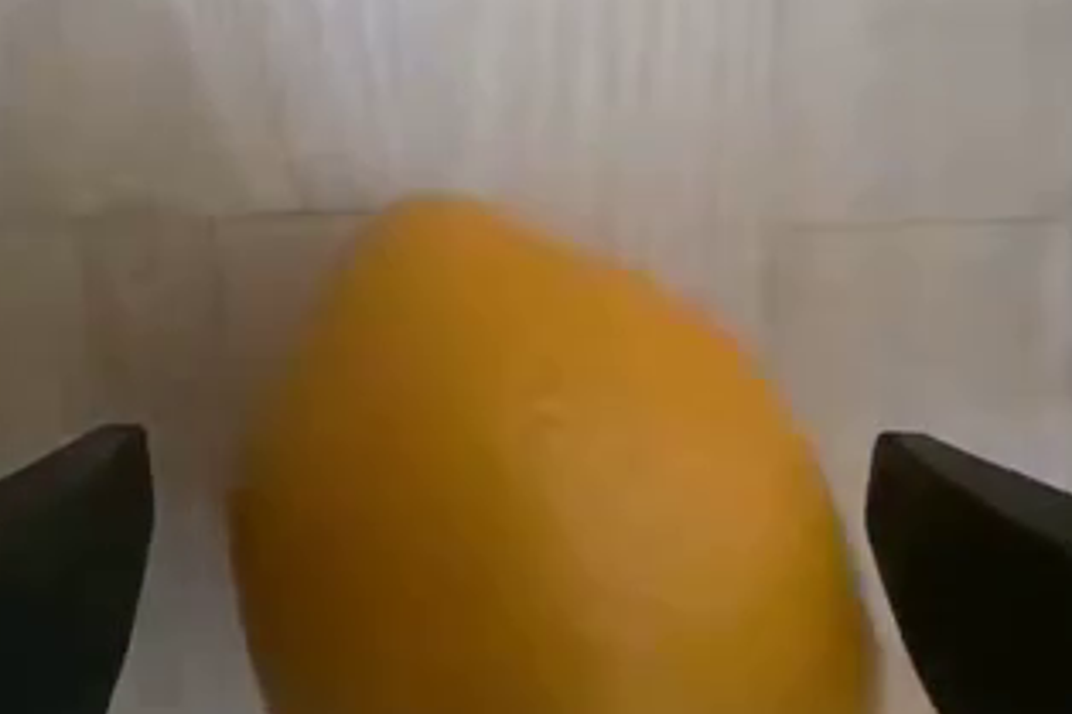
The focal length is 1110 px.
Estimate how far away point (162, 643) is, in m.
0.128
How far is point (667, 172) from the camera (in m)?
0.134
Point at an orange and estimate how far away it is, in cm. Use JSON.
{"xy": [558, 620], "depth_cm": 8.3}
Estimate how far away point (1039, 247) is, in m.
0.148
